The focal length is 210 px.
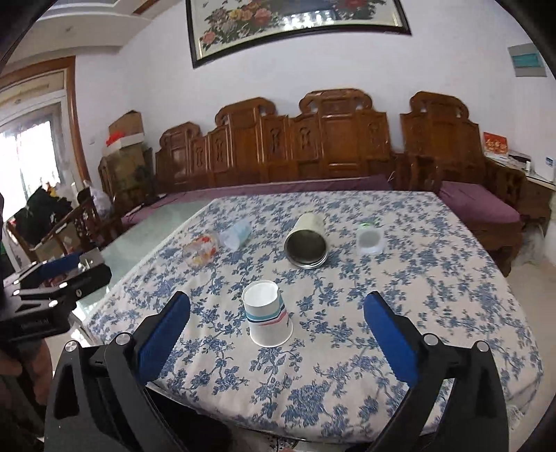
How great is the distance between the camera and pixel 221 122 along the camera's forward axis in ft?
5.084

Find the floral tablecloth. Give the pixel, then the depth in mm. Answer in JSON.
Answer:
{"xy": [434, 278], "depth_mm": 336}

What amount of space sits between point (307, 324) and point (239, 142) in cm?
155.3

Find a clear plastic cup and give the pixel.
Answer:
(238,235)

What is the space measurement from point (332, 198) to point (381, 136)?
0.855m

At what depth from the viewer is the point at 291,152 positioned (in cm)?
145.6

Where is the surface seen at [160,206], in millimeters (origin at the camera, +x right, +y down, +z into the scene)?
(-932, -223, 1520)

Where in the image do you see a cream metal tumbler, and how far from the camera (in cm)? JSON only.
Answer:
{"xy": [308, 242], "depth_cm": 46.8}

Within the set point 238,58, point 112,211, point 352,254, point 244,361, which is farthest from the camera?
point 112,211

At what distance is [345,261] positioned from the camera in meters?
0.443

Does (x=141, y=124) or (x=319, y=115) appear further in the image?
(x=141, y=124)

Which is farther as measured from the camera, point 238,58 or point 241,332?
point 238,58

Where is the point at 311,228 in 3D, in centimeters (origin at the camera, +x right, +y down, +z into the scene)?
(6.6, -1.0, 40.8)

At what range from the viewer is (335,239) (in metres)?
0.530

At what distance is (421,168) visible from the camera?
0.829m

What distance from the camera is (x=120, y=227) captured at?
1519 mm

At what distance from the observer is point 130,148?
5.360ft

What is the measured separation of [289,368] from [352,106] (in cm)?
152.5

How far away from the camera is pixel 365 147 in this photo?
1.283m

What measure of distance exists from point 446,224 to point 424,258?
0.217 m

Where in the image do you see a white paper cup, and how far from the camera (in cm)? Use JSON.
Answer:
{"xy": [267, 315], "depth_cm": 26.6}
